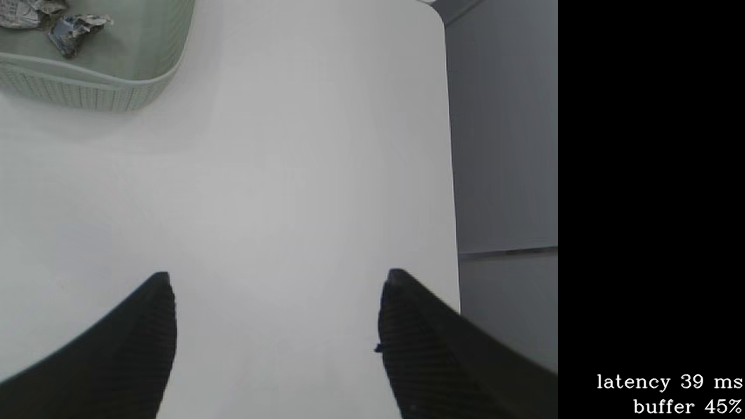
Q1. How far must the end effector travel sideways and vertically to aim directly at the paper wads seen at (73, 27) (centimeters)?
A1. left: 15.0 / up: 5.2

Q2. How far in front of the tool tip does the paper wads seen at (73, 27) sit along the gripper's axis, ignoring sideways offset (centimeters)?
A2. 25.6

